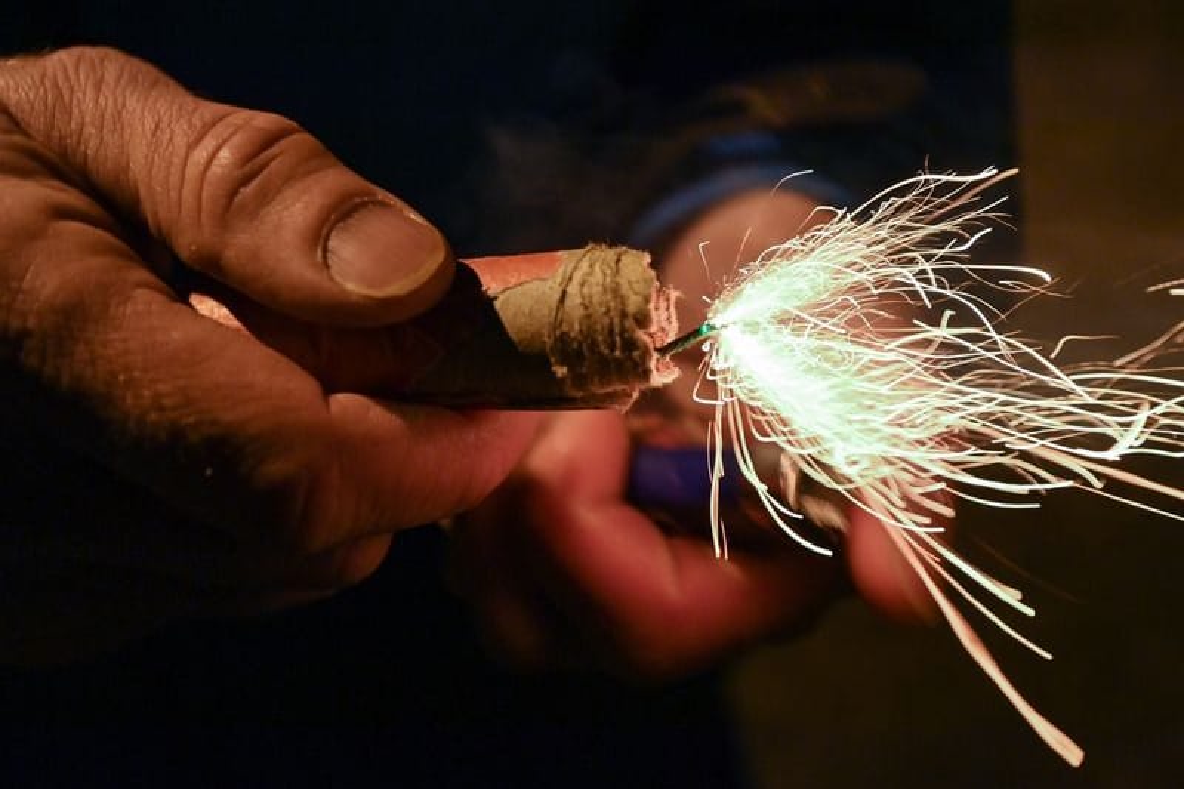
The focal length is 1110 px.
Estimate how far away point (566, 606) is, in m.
0.28
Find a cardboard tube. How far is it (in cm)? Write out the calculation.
Location: (505, 333)
Edges: (199, 311), (674, 329)
Apparent size = √((674 - 199)² + (329 - 311)²) = 475 px
Physical size ≈ 8.3 cm
Depth = focal length × physical size / apparent size = 1110 × 8.3 / 475 = 19.4 cm
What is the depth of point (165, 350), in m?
0.19
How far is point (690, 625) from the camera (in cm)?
27.9
